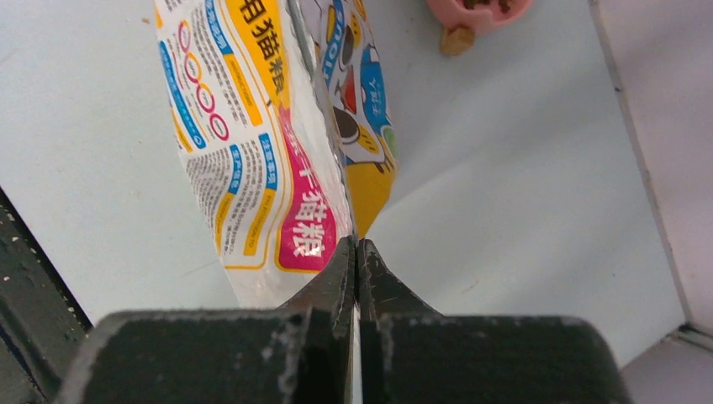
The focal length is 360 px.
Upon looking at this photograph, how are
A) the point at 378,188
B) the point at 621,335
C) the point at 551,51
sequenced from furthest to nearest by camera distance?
the point at 621,335 > the point at 551,51 > the point at 378,188

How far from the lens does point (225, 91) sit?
209 mm

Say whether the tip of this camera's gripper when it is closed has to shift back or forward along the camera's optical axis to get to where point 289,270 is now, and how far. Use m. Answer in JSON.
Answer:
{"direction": "forward", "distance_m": 0.032}

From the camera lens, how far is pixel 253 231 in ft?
0.656

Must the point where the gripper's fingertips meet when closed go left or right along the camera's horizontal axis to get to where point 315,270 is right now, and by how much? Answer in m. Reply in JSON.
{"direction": "left", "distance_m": 0.021}

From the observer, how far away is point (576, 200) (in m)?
0.506

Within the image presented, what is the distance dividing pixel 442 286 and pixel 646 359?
15.69 inches

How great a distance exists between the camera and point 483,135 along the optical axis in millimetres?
460

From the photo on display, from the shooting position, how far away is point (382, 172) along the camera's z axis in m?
0.229

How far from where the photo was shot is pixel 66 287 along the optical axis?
357 millimetres

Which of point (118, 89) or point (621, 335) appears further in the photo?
point (621, 335)

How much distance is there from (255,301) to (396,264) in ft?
0.898

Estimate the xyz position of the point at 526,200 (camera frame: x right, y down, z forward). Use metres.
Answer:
(0.224, -0.004, 0.484)

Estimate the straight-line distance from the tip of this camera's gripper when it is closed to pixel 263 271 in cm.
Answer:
6.5

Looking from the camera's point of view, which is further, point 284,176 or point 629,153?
point 629,153

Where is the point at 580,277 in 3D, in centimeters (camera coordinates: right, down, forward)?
(31.9, 10.7, 51.8)

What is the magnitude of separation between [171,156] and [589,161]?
0.536 m

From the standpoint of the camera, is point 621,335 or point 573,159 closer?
point 573,159

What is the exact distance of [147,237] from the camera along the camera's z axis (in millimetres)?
373

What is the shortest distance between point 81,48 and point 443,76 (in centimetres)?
38.2

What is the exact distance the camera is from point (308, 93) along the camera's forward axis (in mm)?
158

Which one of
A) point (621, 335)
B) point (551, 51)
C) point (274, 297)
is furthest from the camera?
point (621, 335)

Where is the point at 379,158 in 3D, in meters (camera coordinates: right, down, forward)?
(0.013, -0.029, 0.234)

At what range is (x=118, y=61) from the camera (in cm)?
35.3

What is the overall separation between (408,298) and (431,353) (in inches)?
2.15

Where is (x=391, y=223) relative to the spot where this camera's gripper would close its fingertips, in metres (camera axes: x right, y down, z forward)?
(0.039, 0.007, 0.288)

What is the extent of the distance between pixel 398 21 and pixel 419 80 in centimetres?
7.1
